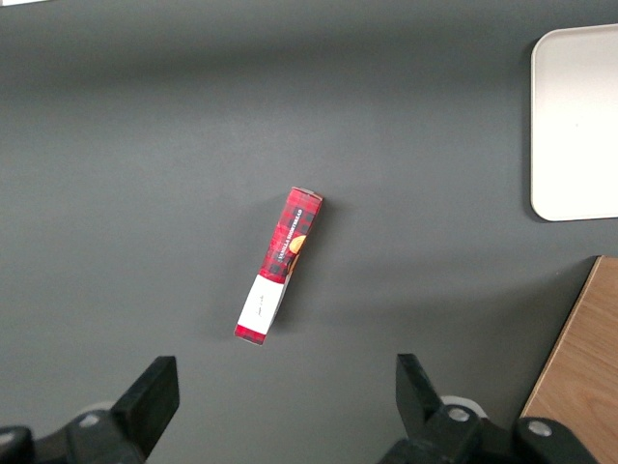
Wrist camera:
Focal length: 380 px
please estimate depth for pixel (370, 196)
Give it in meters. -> 0.54 meters
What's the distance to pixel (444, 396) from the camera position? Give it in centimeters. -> 61 centimeters
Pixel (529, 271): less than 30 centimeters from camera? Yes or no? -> No
